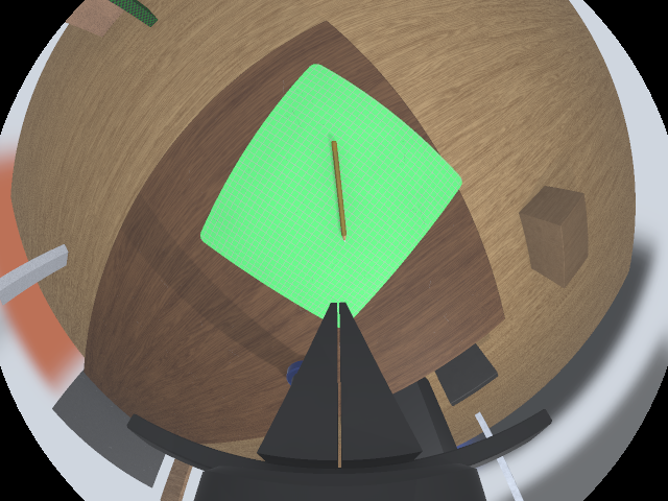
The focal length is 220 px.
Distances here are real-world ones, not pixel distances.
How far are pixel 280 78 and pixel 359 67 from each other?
0.386ft

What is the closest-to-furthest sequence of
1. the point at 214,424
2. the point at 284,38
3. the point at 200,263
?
the point at 200,263
the point at 214,424
the point at 284,38

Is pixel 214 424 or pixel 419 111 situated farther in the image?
pixel 419 111

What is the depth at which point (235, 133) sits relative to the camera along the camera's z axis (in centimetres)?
27.0

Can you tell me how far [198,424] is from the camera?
54.2 centimetres

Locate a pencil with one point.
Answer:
(339, 189)

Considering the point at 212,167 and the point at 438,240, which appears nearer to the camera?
the point at 212,167

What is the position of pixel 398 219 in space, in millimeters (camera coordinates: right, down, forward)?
(97, -46, 320)

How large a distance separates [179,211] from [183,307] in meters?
0.20

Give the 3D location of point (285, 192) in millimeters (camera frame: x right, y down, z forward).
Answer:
(-69, -83, 302)

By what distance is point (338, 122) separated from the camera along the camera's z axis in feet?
0.89

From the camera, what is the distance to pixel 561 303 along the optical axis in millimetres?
1351

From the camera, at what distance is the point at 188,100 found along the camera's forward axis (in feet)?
2.60

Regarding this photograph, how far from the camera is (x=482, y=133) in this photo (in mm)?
896

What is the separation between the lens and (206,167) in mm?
284

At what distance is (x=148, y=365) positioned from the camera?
433 millimetres

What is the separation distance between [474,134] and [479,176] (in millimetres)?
240

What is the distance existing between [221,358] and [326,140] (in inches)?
18.88
